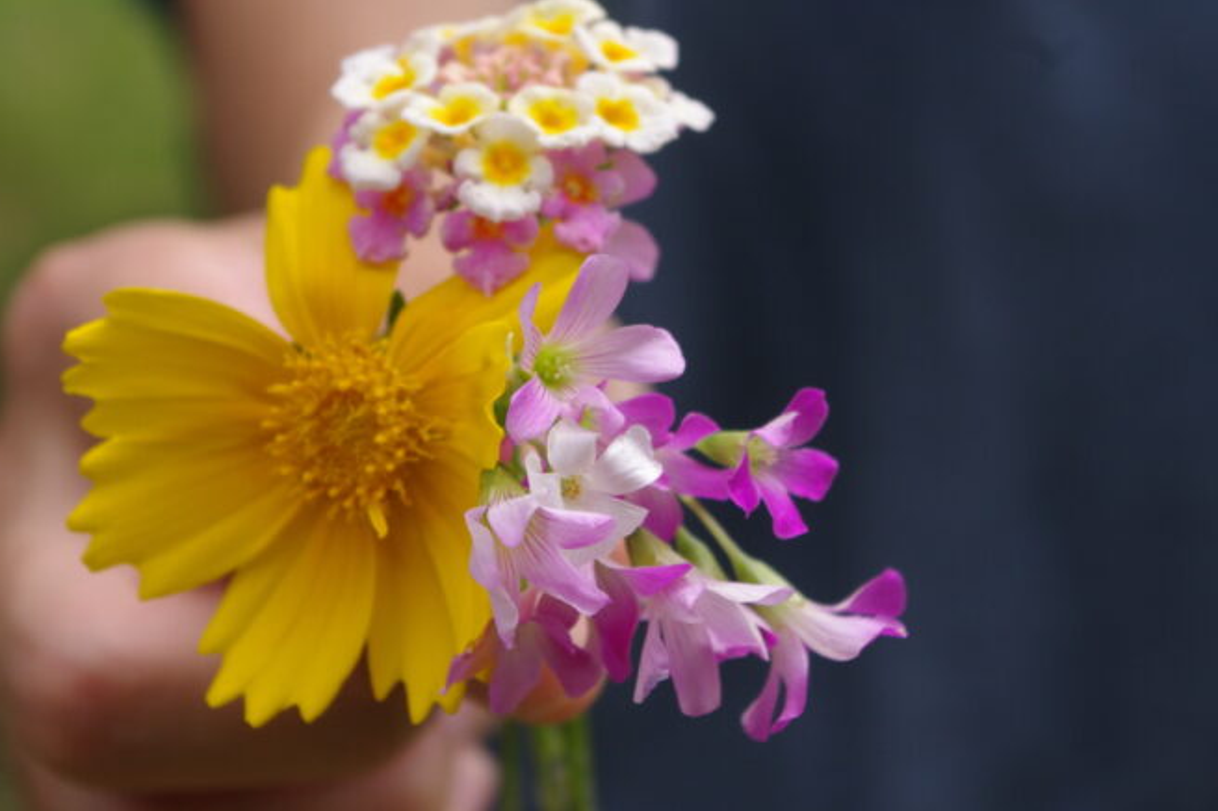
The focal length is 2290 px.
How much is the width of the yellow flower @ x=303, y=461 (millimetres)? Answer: About 55 mm.
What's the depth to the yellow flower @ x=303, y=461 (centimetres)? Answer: 22.7 cm or so.
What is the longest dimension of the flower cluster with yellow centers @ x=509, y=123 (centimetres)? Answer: Roughly 3.6 cm at its longest.
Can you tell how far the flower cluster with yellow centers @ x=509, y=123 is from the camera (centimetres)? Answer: The flower cluster with yellow centers @ x=509, y=123 sits about 21.6 cm away.
